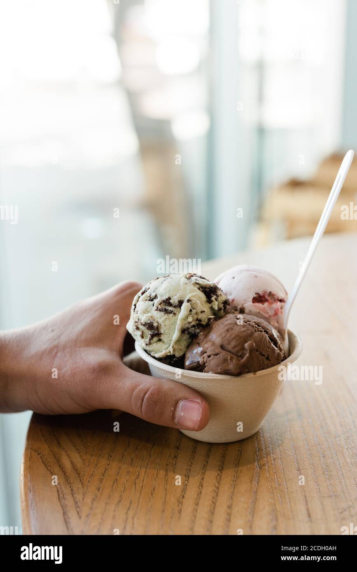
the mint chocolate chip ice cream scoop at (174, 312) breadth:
6 cm.
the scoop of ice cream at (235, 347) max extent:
6 cm.
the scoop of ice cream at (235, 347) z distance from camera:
47 cm.
